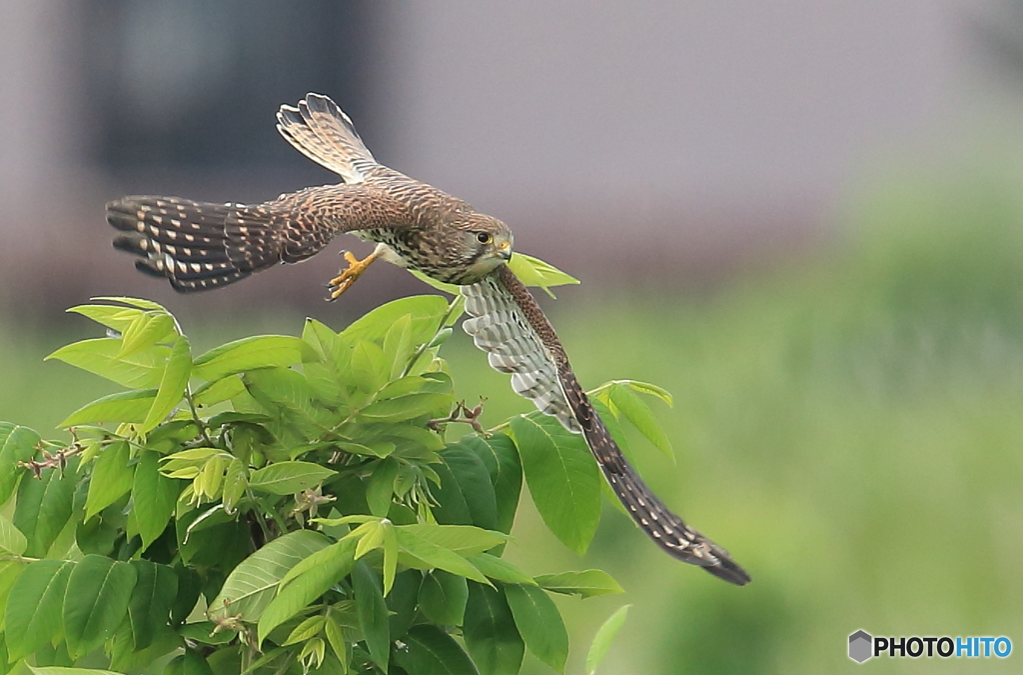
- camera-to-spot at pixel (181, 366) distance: 4.2 ft.
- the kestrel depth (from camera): 5.3 ft.
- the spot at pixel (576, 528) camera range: 4.7 ft.
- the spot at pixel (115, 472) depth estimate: 4.3 ft.
